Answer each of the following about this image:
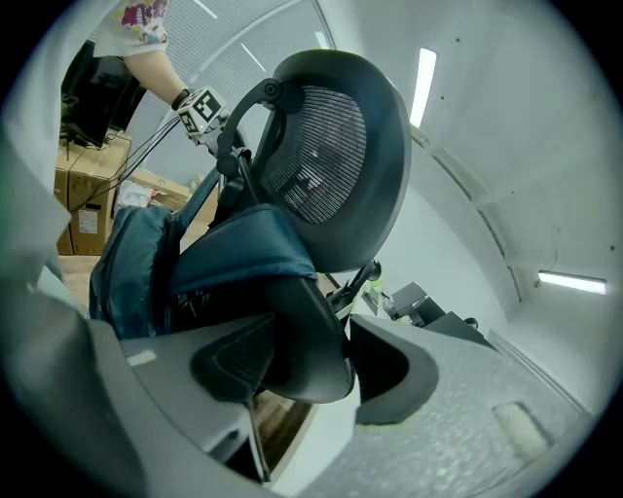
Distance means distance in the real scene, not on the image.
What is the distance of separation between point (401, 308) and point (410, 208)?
189.7 centimetres

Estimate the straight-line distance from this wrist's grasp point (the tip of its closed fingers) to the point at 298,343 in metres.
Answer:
0.024

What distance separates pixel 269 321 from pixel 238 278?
36 millimetres

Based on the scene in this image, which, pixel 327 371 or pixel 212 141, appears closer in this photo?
pixel 327 371

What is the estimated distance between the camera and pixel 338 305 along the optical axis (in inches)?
50.07

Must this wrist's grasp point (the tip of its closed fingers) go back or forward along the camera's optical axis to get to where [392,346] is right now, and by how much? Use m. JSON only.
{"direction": "back", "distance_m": 0.057}

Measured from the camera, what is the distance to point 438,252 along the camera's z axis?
209.1cm

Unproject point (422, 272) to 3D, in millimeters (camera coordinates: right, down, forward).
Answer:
(1923, 518, 2180)

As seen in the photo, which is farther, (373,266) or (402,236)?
(402,236)

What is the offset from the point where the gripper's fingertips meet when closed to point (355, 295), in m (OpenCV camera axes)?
(0.374, 0.386, 1.065)

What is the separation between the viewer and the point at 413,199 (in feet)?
7.433

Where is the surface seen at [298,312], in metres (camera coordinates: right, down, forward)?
(-0.009, 0.046, 0.091)

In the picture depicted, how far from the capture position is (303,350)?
3.36 inches

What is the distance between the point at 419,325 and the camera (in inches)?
39.24

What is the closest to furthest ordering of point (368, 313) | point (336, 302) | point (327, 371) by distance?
point (327, 371) → point (368, 313) → point (336, 302)

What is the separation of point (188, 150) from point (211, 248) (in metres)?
1.615

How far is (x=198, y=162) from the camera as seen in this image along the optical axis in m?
1.137

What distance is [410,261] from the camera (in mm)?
2277

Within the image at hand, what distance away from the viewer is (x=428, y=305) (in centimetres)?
110.6

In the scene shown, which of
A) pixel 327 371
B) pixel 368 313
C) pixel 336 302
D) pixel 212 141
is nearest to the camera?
pixel 327 371

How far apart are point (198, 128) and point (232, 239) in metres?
0.311

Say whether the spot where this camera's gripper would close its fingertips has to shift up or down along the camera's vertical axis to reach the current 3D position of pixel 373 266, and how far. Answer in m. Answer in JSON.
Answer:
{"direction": "down", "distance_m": 0.136}

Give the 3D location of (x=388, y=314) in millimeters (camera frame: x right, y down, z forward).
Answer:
(797, 745, 1341)

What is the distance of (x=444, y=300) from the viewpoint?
1.987 meters

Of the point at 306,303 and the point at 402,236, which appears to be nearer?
the point at 306,303

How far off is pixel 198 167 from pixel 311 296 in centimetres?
177.2

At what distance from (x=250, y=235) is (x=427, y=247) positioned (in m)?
2.911
